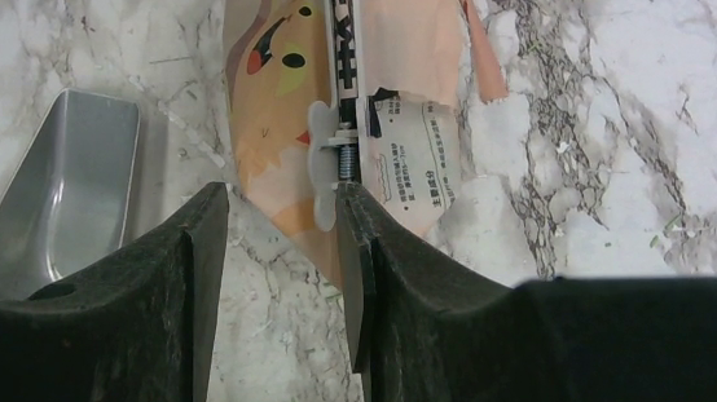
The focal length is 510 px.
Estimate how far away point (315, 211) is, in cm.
21.1
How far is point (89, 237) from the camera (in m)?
0.328
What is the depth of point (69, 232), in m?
0.329
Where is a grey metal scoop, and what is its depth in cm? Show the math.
Position in the image: (60, 217)
Endpoints: (14, 177), (123, 229)
Apparent span = √((123 - 14)² + (229 - 177)²) = 121 px
Real span ≈ 7.2 cm
Depth = focal length × real span / apparent span = 510 × 7.2 / 121 = 30.3 cm
